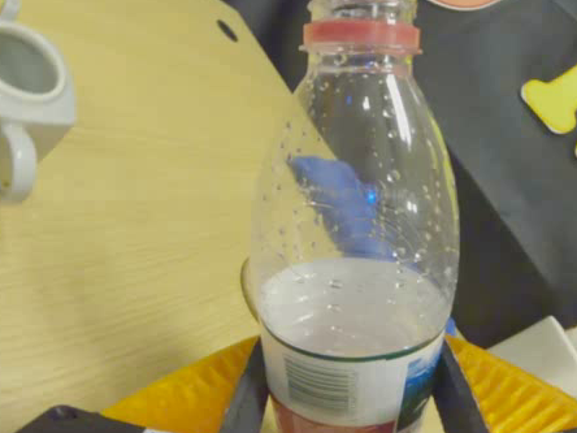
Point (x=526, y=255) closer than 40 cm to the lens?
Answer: No.
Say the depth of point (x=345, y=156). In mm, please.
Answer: 95 mm.
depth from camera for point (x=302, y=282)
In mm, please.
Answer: 103 mm.
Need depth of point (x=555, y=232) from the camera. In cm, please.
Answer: 56.8 cm.
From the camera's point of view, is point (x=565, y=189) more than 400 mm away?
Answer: Yes.
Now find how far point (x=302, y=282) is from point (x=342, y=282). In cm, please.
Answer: 1.0 cm.
